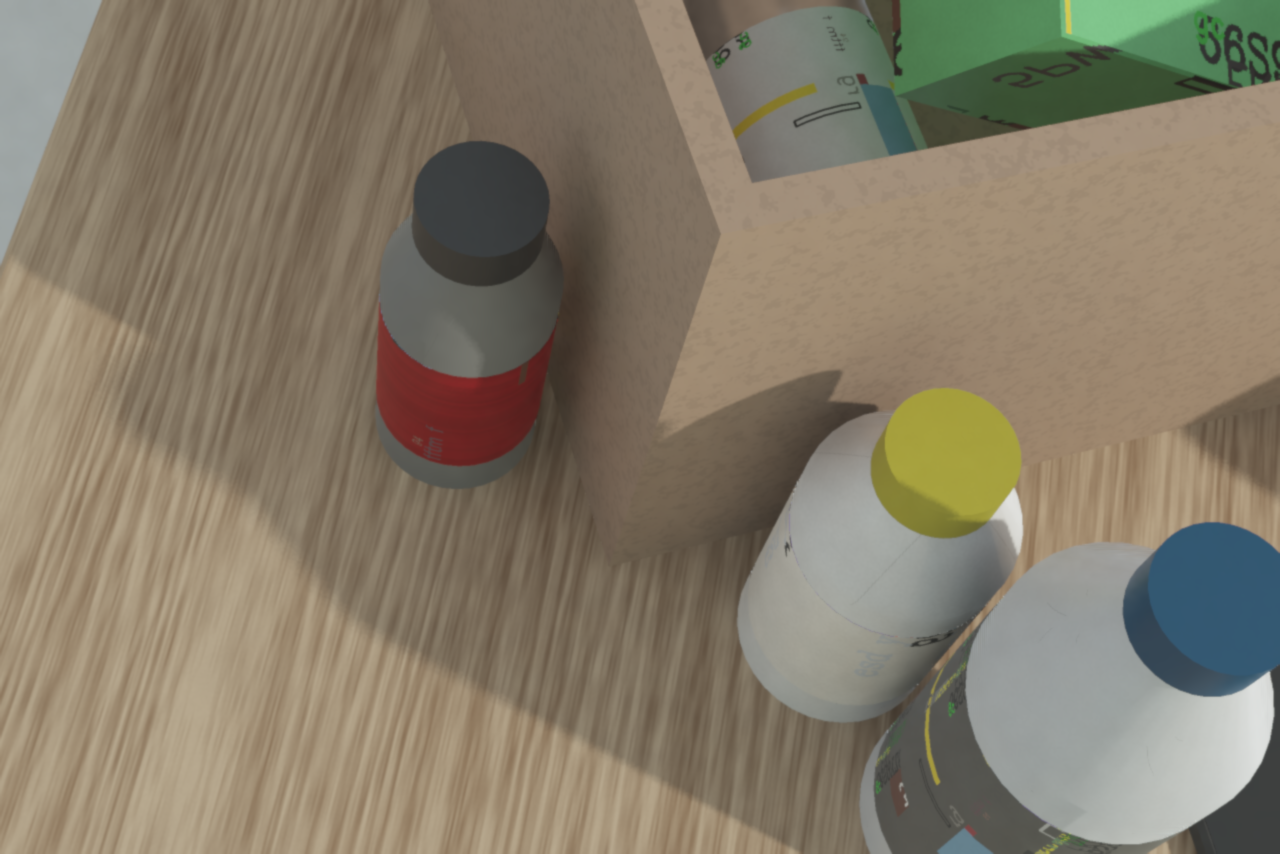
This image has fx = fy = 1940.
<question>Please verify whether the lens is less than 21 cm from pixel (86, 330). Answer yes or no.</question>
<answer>no</answer>
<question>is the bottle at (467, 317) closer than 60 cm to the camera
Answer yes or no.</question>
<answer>yes</answer>
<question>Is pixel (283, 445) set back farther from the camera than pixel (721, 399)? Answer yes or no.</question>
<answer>yes</answer>
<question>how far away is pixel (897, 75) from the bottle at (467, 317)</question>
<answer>~11.8 cm</answer>
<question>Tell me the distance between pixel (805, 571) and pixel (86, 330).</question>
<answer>~21.0 cm</answer>
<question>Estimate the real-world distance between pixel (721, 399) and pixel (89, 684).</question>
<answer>~17.6 cm</answer>
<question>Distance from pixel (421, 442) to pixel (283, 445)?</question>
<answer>~4.4 cm</answer>
